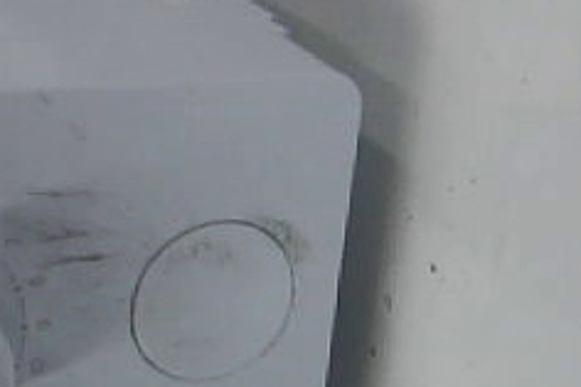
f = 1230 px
- Check whether the width of the round button is under 2 centimeters. Reply YES or NO.
- NO
- If I'm looking through this camera, how far away is the round button? Answer in a sentence.
- The depth is 24.5 centimeters.
